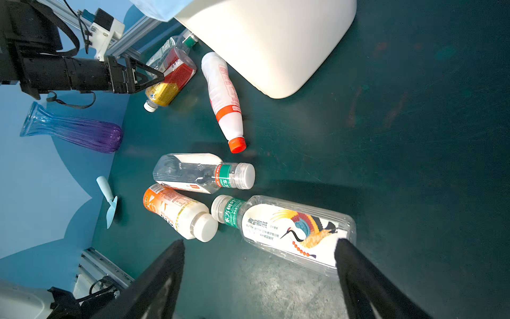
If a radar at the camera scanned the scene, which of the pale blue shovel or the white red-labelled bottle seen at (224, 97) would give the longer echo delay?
the pale blue shovel

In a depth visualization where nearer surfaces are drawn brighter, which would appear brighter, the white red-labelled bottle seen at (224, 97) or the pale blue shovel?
the white red-labelled bottle

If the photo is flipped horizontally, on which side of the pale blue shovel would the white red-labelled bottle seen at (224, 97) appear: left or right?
left

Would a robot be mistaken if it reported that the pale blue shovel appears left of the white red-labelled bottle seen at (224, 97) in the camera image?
no

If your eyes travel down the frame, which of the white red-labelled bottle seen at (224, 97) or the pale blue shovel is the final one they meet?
the pale blue shovel

